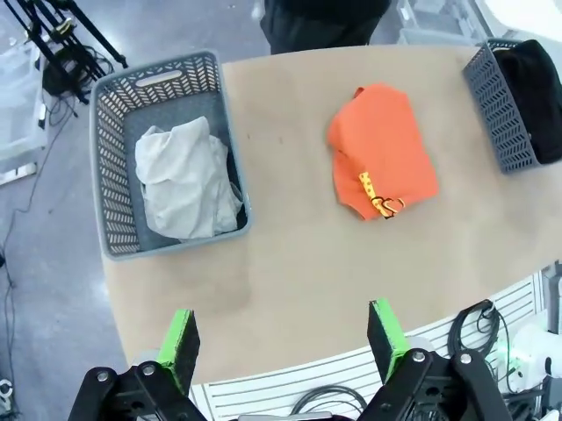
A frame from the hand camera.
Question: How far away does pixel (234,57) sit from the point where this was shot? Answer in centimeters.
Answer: Close to 154.3 centimeters.

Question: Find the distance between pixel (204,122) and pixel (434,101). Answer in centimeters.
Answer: ~48.7 centimeters

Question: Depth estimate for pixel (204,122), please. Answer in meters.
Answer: Depth: 0.476 meters.

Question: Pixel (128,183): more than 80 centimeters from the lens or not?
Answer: nope

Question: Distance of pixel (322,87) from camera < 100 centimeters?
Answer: yep

